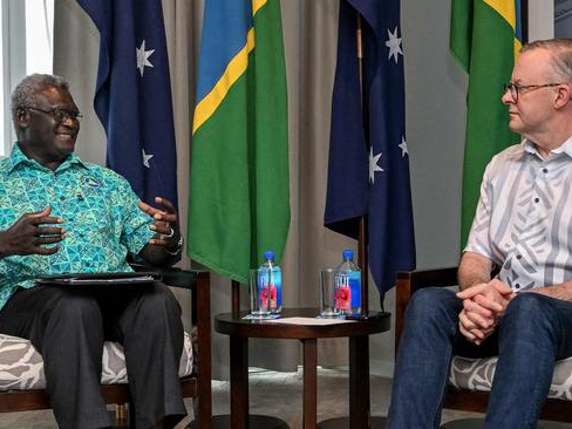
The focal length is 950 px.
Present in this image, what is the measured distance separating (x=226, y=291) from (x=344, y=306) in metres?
1.20

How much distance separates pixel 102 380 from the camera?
251 centimetres

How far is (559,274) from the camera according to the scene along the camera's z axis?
94.2 inches

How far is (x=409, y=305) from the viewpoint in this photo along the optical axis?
2.29m

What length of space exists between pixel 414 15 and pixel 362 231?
4.27 feet

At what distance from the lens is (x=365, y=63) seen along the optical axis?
3.43 meters

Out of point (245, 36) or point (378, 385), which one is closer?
point (245, 36)

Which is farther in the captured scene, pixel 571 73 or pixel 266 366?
pixel 266 366

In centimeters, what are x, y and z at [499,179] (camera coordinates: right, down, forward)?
(58, -9, 258)

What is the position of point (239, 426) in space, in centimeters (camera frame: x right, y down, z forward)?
(-15, 66, 299)

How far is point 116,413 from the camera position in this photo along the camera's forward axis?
338cm

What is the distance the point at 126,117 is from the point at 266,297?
908 millimetres

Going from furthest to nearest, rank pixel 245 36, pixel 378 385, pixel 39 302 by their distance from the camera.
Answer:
pixel 378 385, pixel 245 36, pixel 39 302

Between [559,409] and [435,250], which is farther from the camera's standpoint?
[435,250]

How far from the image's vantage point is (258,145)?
137 inches

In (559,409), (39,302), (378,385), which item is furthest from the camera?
(378,385)

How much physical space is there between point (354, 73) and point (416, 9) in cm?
95

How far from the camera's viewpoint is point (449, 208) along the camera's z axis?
4.09 m

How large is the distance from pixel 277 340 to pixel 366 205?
0.97m

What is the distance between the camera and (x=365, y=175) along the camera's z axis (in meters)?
3.40

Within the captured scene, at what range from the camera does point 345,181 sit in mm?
3401

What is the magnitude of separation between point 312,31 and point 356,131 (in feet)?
2.94

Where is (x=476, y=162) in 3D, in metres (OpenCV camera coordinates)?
(0.65, -0.18, 3.22)
